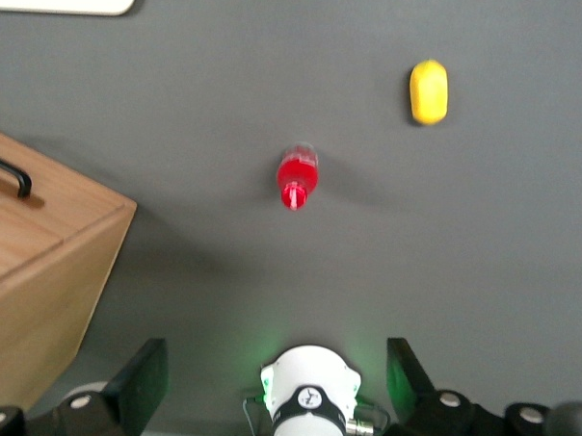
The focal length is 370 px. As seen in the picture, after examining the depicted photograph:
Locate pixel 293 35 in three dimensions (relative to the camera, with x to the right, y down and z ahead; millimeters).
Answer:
(3, -249, 502)

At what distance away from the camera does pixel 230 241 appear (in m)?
0.617

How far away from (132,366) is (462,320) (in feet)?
2.129

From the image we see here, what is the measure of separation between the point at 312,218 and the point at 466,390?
0.462m

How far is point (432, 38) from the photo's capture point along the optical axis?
19.42 inches

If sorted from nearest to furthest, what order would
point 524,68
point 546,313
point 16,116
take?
point 524,68, point 16,116, point 546,313

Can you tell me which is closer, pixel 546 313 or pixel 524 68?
pixel 524 68

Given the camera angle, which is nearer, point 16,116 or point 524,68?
point 524,68

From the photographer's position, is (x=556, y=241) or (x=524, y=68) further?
(x=556, y=241)

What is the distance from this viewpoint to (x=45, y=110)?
0.558 metres

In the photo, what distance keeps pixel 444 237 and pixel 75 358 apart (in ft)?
2.377

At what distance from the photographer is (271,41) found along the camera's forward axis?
1.662 ft

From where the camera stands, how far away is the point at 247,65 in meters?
0.519

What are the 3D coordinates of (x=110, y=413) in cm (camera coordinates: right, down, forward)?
(-4.7, 5.1, 9.6)

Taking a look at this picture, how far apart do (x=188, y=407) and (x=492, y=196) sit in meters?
0.697

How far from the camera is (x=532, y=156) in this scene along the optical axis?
541 mm

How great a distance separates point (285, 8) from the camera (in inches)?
19.33

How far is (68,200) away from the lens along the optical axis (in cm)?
51.4

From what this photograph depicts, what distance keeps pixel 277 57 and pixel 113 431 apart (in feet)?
1.677

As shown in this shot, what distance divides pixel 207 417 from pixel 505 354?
1.951ft

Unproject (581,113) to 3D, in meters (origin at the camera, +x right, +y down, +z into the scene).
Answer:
(0.413, -0.149, 0.516)

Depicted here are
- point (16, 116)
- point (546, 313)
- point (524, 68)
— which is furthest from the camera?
point (546, 313)

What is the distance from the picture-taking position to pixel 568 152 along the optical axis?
21.12 inches
